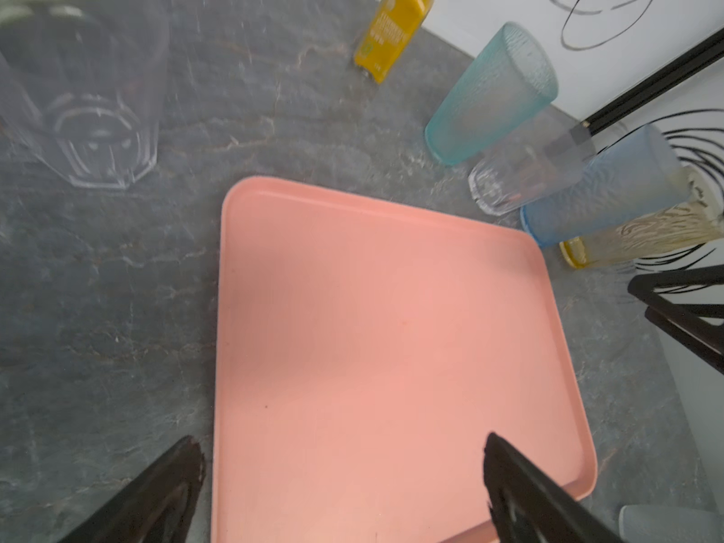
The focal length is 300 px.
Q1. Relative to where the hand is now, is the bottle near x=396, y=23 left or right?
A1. right

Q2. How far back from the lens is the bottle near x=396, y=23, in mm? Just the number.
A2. 294

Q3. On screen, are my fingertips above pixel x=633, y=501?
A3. yes

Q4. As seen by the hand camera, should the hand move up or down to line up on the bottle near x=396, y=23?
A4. up

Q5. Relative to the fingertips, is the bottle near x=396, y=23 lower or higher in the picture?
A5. higher

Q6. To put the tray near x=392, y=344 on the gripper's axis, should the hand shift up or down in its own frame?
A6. down

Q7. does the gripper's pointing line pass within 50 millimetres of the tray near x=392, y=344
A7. no

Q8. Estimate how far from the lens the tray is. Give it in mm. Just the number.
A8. 258

